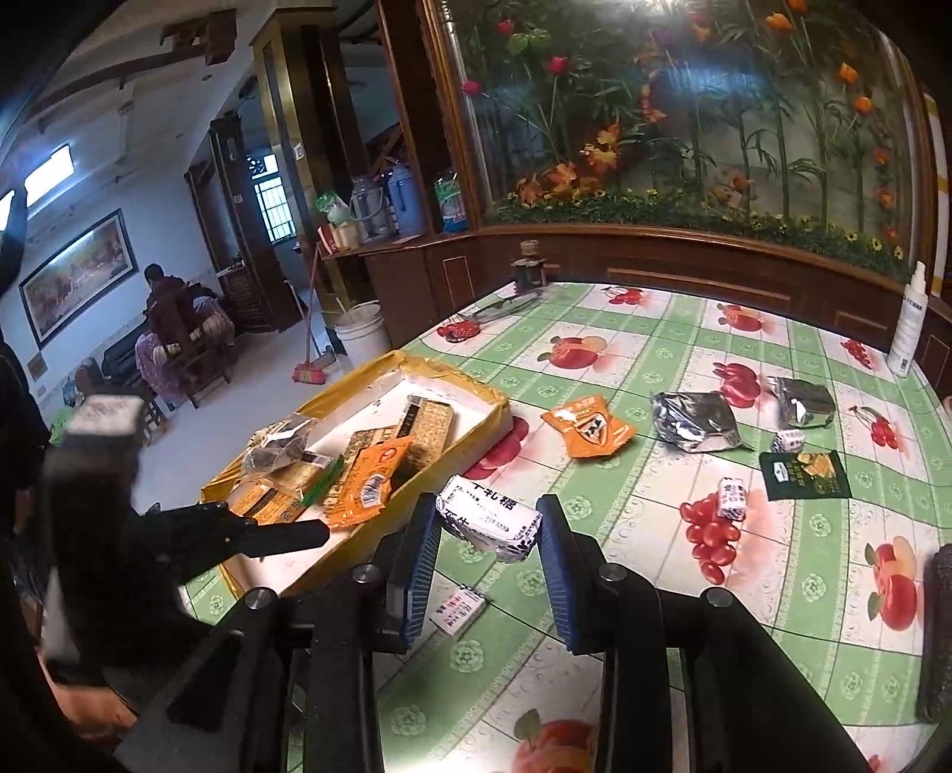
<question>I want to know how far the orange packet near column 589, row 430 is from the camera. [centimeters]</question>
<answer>Depth: 31 cm.</answer>
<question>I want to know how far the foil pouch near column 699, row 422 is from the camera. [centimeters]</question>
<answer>Depth: 27 cm.</answer>
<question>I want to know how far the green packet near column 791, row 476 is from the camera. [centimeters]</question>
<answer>Depth: 22 cm.</answer>
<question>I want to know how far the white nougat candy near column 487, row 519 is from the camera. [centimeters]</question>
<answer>Depth: 11 cm.</answer>
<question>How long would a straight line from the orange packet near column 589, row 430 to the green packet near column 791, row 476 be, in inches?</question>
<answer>They're about 7 in apart.</answer>
